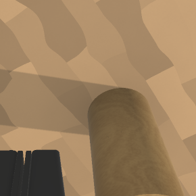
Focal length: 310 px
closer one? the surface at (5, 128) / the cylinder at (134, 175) cylinder at (134, 175)
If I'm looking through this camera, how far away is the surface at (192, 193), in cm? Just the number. 23.2
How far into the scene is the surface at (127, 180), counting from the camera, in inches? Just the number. 4.8
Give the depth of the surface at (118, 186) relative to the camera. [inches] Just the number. 4.8
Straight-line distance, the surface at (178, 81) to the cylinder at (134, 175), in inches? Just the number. 2.9
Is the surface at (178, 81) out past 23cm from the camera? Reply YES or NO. NO
